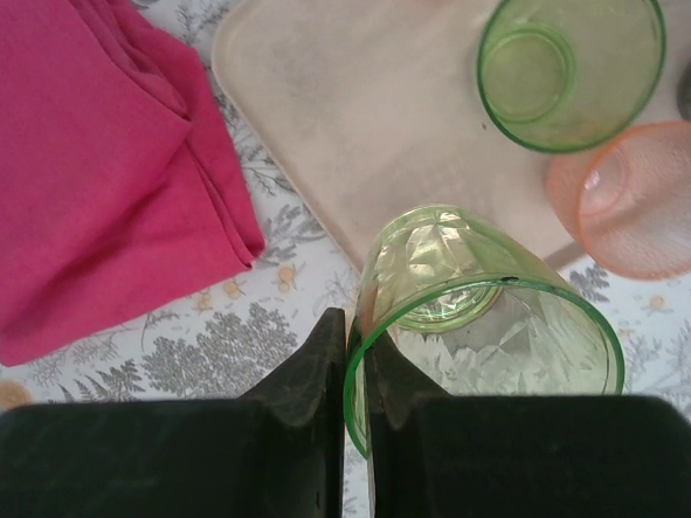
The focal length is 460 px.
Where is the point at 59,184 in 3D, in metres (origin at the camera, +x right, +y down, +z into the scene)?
(-0.192, -0.050, 0.307)

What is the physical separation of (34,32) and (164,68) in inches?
2.93

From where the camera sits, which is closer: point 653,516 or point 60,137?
point 653,516

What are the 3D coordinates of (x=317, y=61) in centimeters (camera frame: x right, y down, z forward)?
(-1.9, -13.2, 30.7)

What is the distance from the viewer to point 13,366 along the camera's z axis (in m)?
0.391

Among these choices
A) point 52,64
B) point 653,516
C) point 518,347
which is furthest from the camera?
point 52,64

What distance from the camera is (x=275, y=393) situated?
0.267 feet

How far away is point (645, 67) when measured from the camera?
0.214 meters

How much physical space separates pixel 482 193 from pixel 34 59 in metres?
0.301

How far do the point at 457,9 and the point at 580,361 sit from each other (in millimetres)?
243

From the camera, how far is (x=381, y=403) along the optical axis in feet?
0.245

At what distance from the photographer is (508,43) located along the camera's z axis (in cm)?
29.0

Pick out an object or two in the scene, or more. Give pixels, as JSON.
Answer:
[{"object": "green glass", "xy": [482, 323]}]

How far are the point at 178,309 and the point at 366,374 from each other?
1.055 ft

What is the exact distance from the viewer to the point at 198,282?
0.349m

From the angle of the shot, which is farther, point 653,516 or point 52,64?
point 52,64

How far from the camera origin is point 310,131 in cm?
32.1

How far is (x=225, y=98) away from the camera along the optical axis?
1.068 ft
